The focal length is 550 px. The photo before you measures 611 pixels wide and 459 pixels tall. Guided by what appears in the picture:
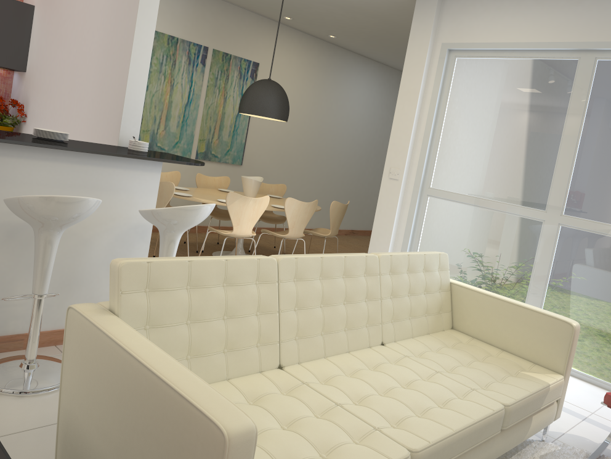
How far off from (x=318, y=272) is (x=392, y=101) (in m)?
8.07

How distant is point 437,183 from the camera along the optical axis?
544cm

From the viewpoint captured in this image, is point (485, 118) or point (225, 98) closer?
point (485, 118)

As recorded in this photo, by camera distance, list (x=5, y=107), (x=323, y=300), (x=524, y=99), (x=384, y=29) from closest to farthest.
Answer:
(x=323, y=300), (x=524, y=99), (x=5, y=107), (x=384, y=29)

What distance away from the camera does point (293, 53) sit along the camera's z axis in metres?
8.21

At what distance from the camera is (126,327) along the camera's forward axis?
6.06 feet

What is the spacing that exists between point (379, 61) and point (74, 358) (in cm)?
867

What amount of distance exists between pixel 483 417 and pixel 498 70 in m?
3.61

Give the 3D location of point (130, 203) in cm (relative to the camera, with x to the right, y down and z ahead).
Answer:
(-112, -16, 348)

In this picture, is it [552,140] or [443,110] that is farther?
[443,110]

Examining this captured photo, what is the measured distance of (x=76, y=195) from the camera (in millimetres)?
3221

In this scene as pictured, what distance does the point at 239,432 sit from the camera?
137 centimetres

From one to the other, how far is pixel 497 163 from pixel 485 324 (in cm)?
205

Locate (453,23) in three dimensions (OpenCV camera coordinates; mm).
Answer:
(1452, -2020, 5257)

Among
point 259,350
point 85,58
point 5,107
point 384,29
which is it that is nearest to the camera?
point 259,350

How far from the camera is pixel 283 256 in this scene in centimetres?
257

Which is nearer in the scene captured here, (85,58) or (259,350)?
(259,350)

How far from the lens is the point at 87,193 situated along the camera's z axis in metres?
3.27

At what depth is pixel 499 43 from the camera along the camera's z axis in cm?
493

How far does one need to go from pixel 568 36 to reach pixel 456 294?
8.36 feet

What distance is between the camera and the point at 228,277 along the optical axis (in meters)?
2.32

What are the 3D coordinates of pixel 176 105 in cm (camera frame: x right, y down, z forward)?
(-168, -161, 700)

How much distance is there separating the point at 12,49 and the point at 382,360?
15.4ft
